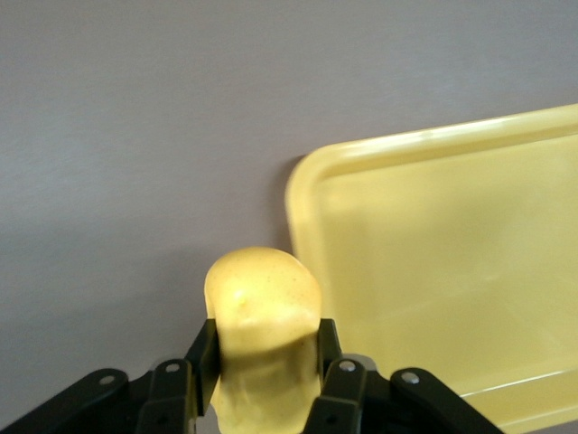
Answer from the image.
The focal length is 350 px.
Query: What depth does the camera see the spot at pixel (131,231) at?
Result: about 0.260 m
Query: Estimate the real-world distance between the spot at pixel (51,291) and the spot at pixel (71,157).
Result: about 0.102 m
Query: Where in the image can you see the potato?
Result: (263,335)
